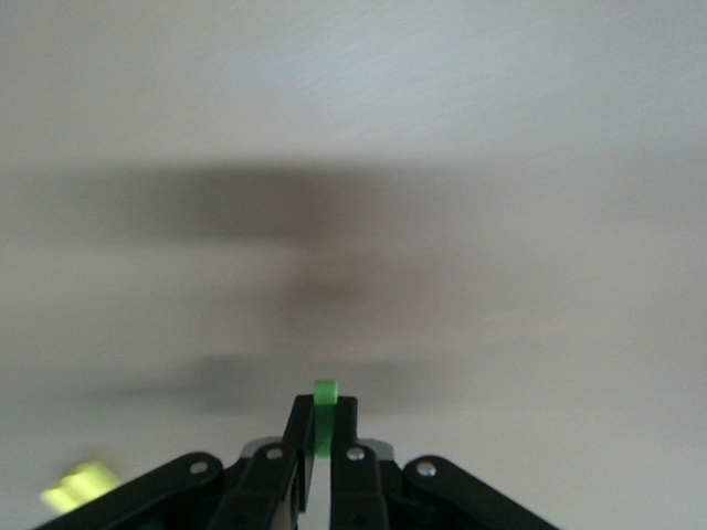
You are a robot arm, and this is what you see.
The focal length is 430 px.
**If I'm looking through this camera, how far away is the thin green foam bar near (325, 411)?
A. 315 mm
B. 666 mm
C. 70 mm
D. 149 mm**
D. 149 mm

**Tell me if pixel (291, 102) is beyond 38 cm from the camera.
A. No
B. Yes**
A. No

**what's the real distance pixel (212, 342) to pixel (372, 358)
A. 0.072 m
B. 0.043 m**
A. 0.072 m

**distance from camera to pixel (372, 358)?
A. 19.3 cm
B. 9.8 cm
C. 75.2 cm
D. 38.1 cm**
A. 19.3 cm

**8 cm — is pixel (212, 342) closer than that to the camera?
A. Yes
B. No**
B. No

